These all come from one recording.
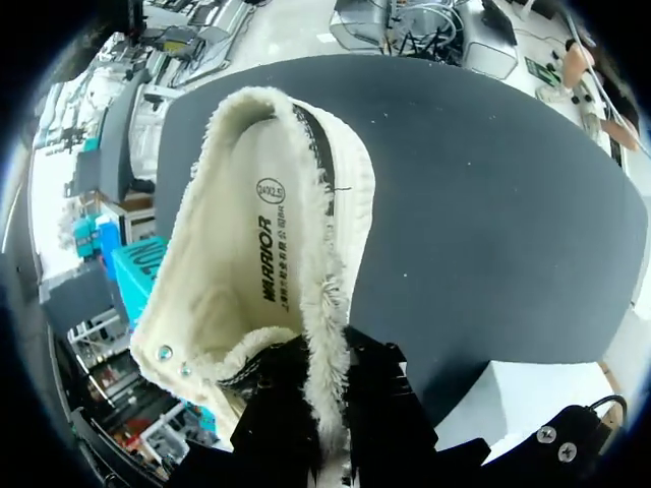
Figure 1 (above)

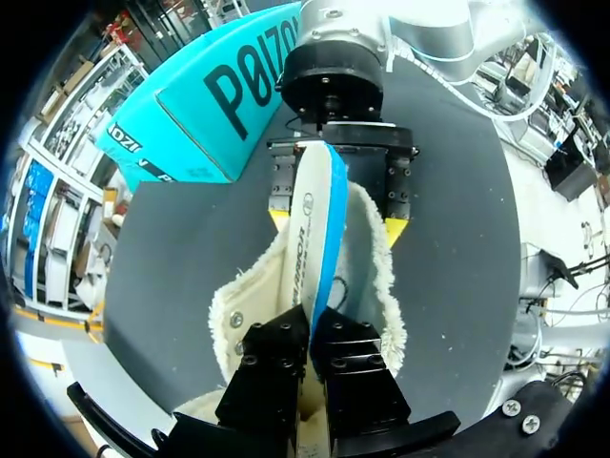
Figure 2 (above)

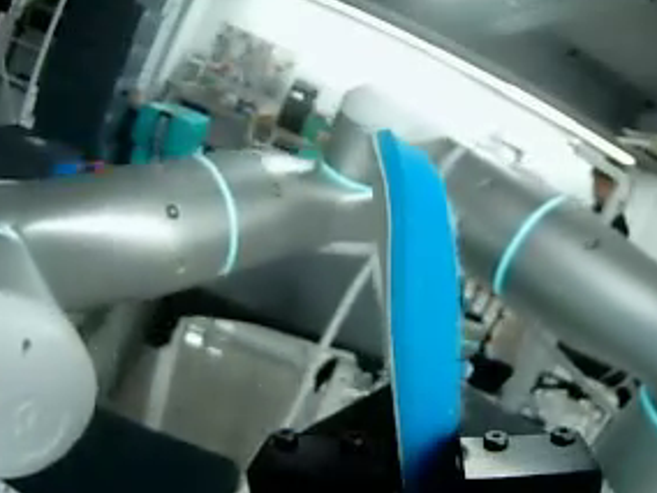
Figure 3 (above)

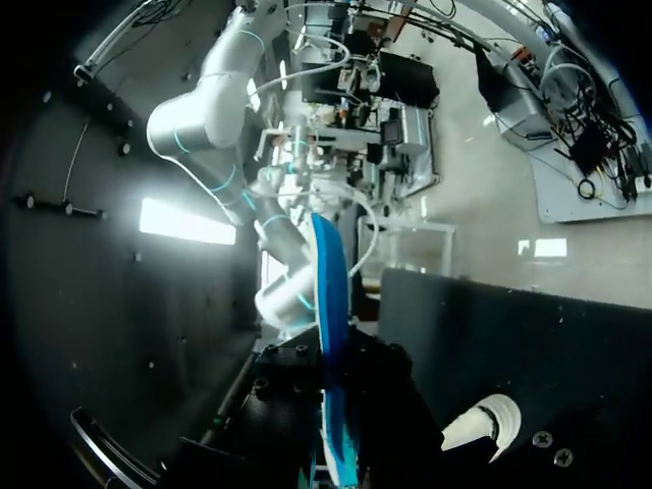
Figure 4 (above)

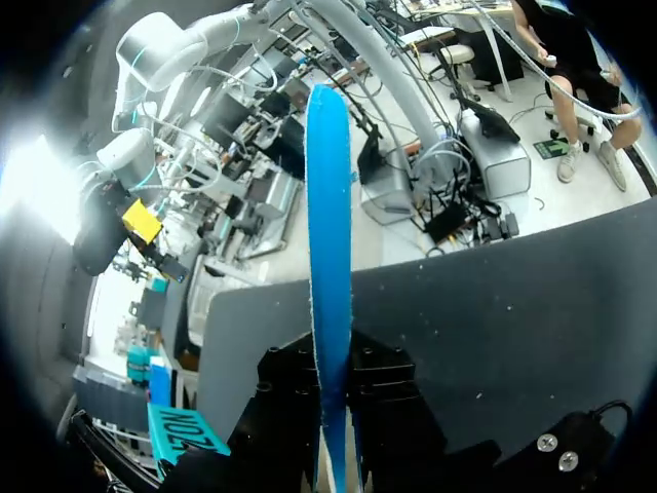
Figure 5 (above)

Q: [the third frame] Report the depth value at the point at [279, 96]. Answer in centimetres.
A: It's 489.0 cm away.
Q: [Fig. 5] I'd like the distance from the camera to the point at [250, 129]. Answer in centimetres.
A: It's roughly 181.1 cm from the lens.
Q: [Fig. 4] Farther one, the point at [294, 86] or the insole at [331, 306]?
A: The point at [294, 86].
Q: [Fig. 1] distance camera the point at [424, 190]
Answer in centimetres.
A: 21.8 cm, roughly.
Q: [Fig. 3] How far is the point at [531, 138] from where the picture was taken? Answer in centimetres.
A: It's roughly 485.0 cm from the lens.
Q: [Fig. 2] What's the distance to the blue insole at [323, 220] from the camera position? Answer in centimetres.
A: Maybe 8.9 cm.
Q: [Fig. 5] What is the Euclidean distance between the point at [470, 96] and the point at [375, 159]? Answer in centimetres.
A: 121.6 cm or so.
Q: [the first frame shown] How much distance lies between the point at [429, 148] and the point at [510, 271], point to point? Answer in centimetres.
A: Estimated: 18.0 cm.
